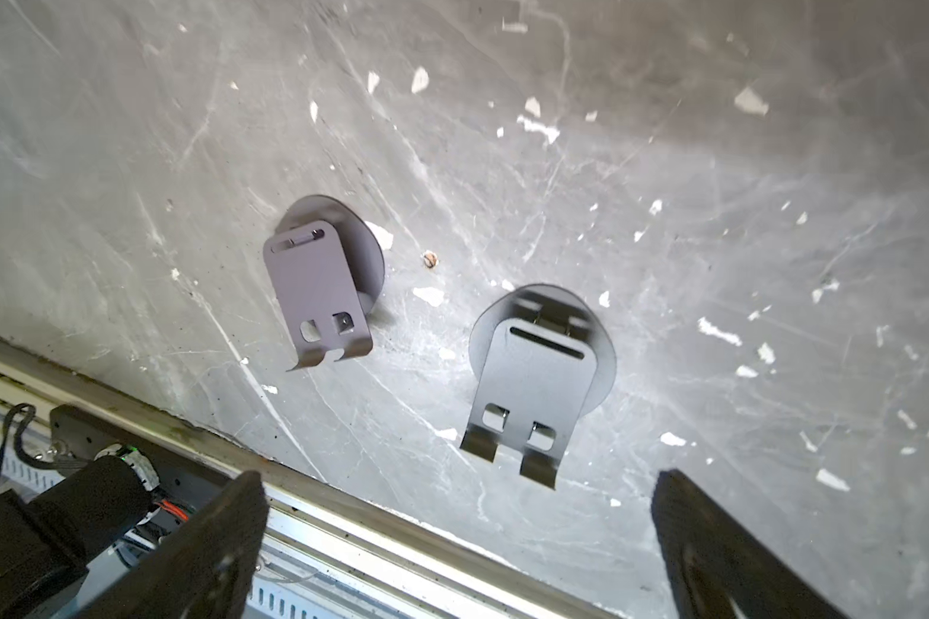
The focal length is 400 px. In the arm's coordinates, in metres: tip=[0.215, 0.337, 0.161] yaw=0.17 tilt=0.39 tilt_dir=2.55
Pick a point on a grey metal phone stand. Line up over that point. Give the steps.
Grey metal phone stand: at (540, 348)
Where the gripper would land: (527, 305)
Gap right in the picture ≈ 0.009 m
Gap up in the picture ≈ -0.016 m
Picture right, in the arm's axes = (cos(yaw), sin(yaw)) = (cos(0.17), sin(0.17)) = (0.986, 0.169)
Picture up, in the arm's axes = (-sin(yaw), cos(yaw)) = (-0.169, 0.986)
Move = gap right × picture right + gap up × picture up = 0.009 × (0.986, 0.169) + (-0.016) × (-0.169, 0.986) = (0.012, -0.014) m
Goal = tip + move = (0.215, 0.337) + (0.012, -0.014) = (0.227, 0.323) m
Length of the move = √(0.012² + (-0.014)²) = 0.018 m
Lined up before moving (within 0.02 m)? 0.018 < 0.02, so yes
